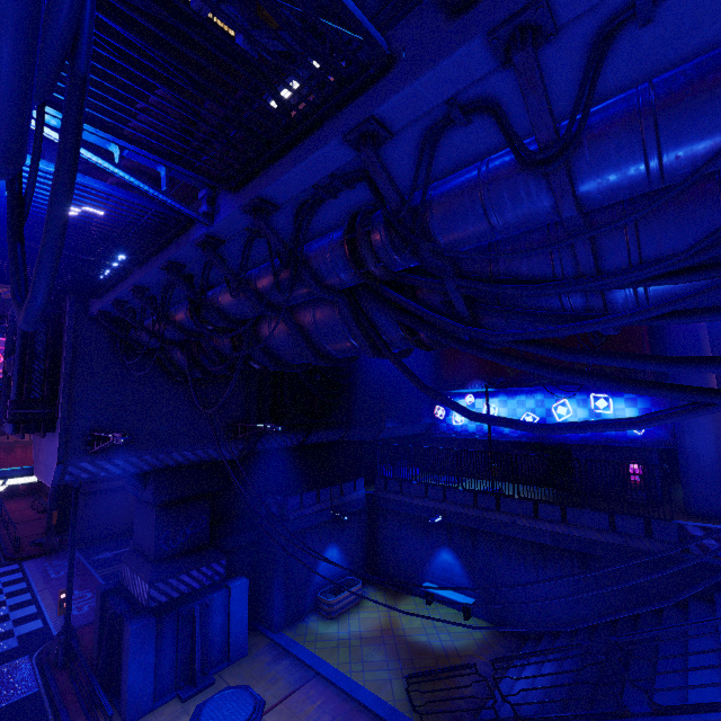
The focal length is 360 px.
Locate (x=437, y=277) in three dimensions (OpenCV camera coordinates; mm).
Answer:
(1086, -1165, 5074)

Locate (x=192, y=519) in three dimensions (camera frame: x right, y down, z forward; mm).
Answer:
(-6296, 5959, 13477)

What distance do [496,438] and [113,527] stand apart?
92.6 ft

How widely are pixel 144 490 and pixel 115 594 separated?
14.2 ft

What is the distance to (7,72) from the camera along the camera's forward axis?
769 mm

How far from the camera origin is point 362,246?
4.77 m

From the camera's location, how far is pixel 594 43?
2.73 metres

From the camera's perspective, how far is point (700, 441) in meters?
15.3

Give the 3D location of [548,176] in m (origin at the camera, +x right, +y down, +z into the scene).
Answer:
(1.65, -1.62, 3.17)

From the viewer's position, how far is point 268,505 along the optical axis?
55.0 ft

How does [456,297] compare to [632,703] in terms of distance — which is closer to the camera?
[456,297]

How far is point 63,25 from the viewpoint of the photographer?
4.65 ft

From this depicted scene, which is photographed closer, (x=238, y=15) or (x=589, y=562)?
(x=238, y=15)

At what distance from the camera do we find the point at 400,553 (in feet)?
59.8

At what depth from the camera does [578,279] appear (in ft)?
12.5

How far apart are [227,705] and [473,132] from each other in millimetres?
16007

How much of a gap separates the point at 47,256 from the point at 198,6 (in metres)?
4.49

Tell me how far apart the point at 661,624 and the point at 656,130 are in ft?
44.8

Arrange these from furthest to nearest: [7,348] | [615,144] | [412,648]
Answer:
[412,648] → [7,348] → [615,144]

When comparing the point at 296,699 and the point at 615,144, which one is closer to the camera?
the point at 615,144

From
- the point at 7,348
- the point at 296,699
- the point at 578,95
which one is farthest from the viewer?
the point at 7,348

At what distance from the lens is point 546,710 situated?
934 cm

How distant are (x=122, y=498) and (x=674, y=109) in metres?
34.5
